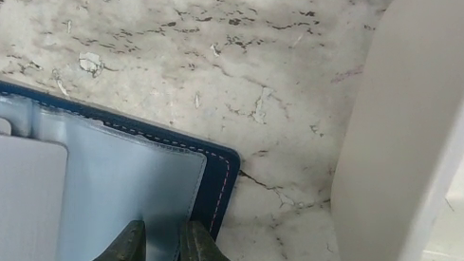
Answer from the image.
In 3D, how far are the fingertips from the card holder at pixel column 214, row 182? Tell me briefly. The card holder at pixel column 214, row 182 lies roughly 25 millimeters from the fingertips.
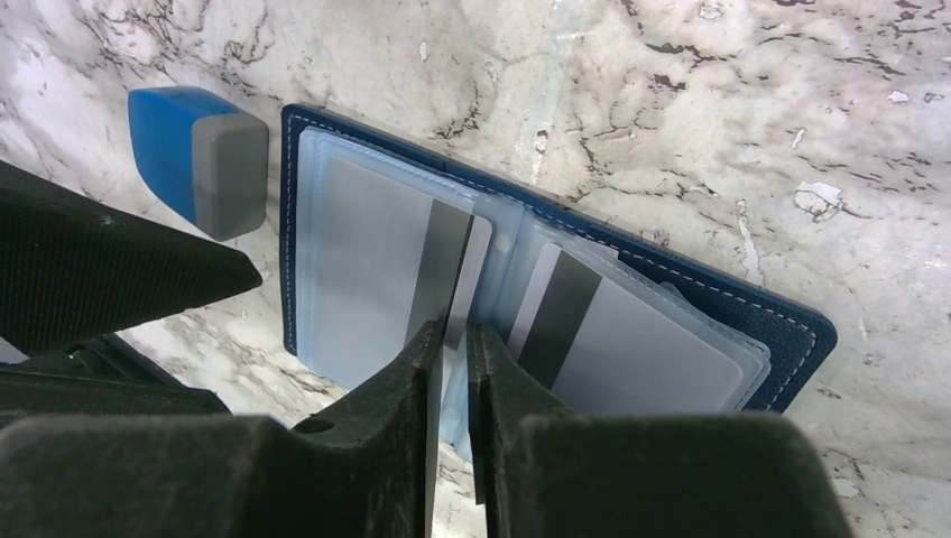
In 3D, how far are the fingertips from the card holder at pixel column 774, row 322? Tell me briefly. The card holder at pixel column 774, row 322 lies roughly 84 millimeters from the fingertips.
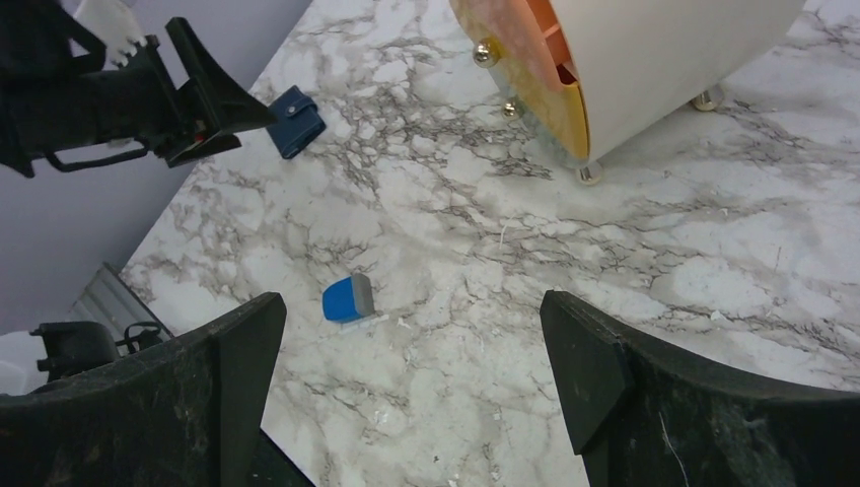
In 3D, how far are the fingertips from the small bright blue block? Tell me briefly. The small bright blue block lies roughly 320 millimeters from the fingertips.
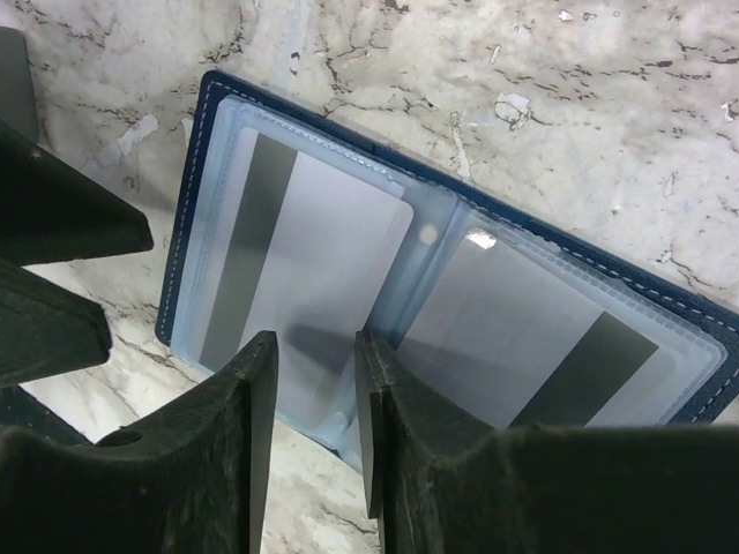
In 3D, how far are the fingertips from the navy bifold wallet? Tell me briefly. The navy bifold wallet lies roughly 31 millimeters from the fingertips.
